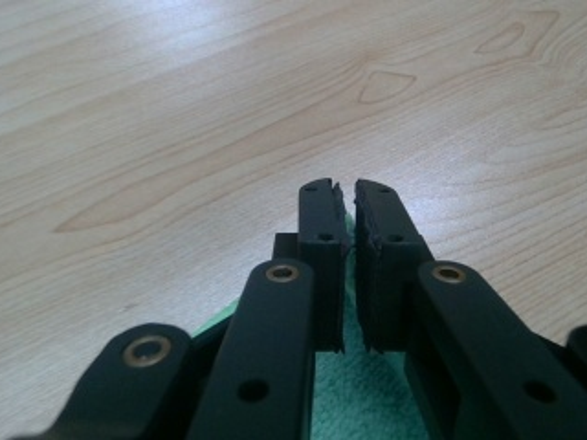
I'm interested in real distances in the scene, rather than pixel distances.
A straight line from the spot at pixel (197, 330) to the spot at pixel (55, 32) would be 14.5 centimeters long.
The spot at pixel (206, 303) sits 13.3 centimeters from the camera.
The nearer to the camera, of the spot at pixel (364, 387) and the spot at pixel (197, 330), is the spot at pixel (364, 387).
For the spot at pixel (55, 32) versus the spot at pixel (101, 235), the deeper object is the spot at pixel (55, 32).
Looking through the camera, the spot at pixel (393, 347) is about 8.6 centimeters away.
